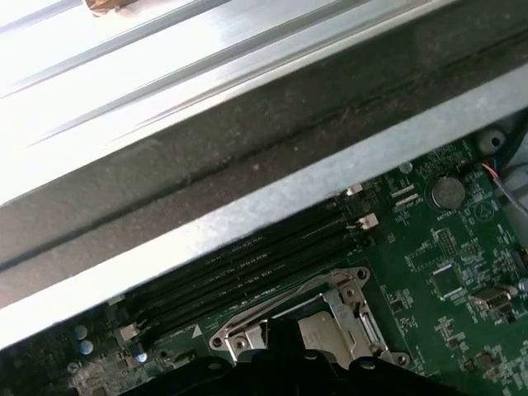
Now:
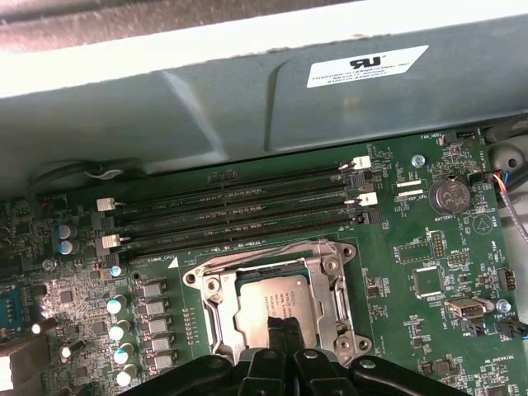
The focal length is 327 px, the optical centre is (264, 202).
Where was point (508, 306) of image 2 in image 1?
out of view
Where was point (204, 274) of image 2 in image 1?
[229, 335]
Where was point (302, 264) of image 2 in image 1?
[321, 299]
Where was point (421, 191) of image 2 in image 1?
[417, 195]
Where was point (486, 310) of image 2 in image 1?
[511, 296]
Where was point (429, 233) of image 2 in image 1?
[435, 233]
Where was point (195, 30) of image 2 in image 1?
[178, 231]
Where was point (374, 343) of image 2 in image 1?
[411, 356]
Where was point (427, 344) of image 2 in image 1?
[463, 342]
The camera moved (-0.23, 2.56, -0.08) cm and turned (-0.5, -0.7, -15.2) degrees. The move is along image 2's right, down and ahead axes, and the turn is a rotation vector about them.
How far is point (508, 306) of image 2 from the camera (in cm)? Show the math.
In image 1: out of view, so can't triangulate
Estimated depth ~ 19.2 cm
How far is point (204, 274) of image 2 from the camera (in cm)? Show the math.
In image 1: (229, 335)
Lens distortion: small
Corrected for the turn = (229, 335) rotated by (0.5, 0.7, 15.2) degrees = (200, 318)
Parallax in y = 318 - 274 = 44 px
Pixels from centre = 318 - 202 = 116 px
Depth = (focal length * move down - pixels from centre * move ahead) / parallax = (327 * 2.56 - 116 * (-0.08)) / 44 = (837.12 - (-9.28)) / 44 = 846.4 / 44 = 19.2 cm
